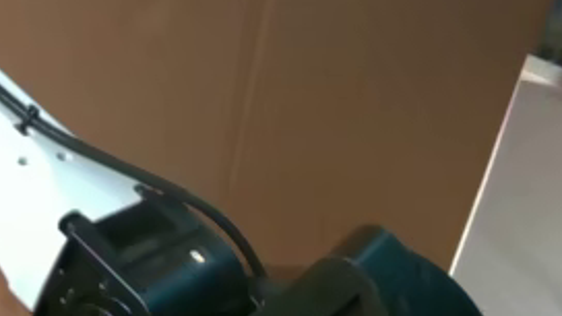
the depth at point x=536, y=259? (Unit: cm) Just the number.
98.9
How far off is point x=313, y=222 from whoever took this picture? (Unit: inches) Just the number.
42.7
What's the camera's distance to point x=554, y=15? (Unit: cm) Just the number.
108.0
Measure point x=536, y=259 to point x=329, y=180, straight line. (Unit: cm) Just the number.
31.7
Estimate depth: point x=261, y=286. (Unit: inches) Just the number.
12.1
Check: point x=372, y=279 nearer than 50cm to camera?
Yes
